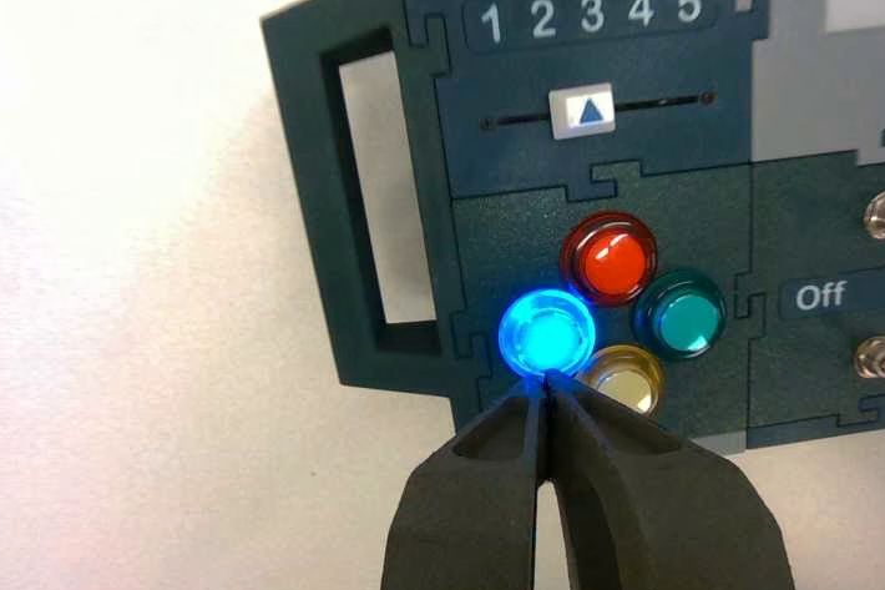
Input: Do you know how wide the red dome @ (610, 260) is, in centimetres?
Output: ~3.0 cm
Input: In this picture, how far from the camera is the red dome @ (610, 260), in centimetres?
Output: ~17.1 cm
